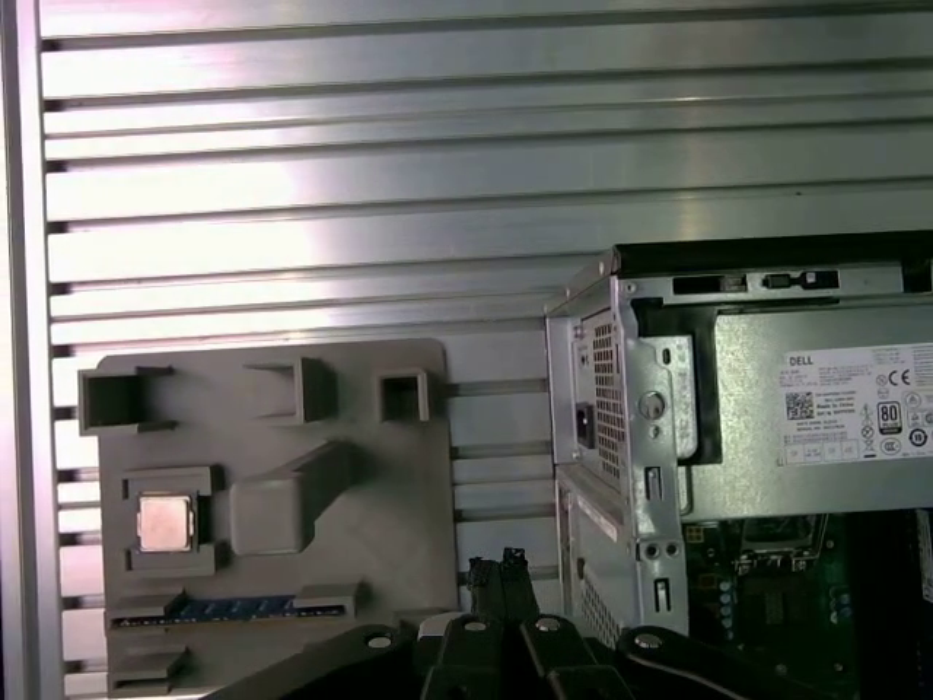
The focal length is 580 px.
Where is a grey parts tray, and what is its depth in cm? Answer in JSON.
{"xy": [277, 499], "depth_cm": 22.0}
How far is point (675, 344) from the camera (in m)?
0.200
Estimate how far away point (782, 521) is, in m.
0.349
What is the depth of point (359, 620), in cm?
35.4
